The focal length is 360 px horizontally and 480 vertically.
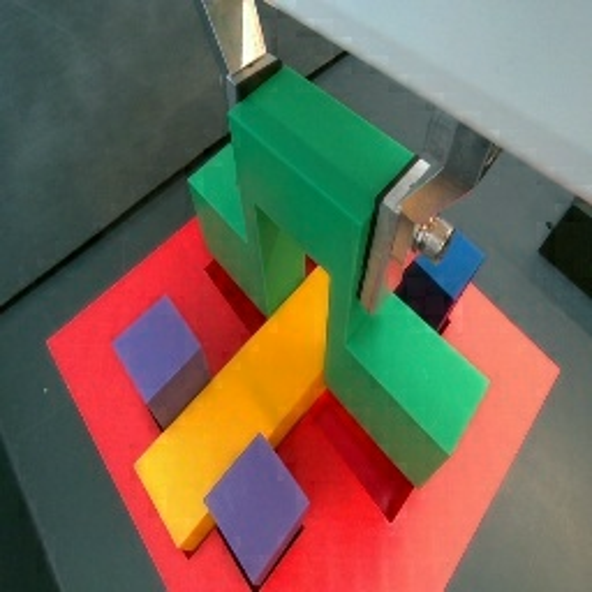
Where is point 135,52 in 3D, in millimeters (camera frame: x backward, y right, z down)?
(-316, -136, -163)

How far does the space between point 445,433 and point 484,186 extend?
0.29 m

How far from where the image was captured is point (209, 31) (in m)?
0.13

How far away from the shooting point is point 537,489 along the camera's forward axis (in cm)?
24.8

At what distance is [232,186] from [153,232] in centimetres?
15.8

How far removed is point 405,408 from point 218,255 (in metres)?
0.14

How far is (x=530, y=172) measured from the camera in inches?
14.63

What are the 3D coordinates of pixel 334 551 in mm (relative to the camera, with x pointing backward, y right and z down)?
(-183, 23, 97)

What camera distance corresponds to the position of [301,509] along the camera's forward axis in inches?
5.50

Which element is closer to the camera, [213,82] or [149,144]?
[149,144]

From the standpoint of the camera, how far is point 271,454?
147mm

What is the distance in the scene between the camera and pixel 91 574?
0.727 feet

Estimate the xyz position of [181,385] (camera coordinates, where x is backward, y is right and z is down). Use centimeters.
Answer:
(-17.0, -5.1, 3.1)

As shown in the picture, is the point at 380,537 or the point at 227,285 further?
the point at 227,285

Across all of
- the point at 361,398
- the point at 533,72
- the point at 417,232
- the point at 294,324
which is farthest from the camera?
the point at 294,324

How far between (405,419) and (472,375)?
0.03 meters

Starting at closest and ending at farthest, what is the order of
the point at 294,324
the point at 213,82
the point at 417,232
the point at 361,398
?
the point at 417,232 → the point at 361,398 → the point at 294,324 → the point at 213,82

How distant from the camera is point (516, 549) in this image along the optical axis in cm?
23.3

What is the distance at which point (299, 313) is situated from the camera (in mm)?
206

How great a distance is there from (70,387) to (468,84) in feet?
0.76

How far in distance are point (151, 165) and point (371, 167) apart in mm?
274

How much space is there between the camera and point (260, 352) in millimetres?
195
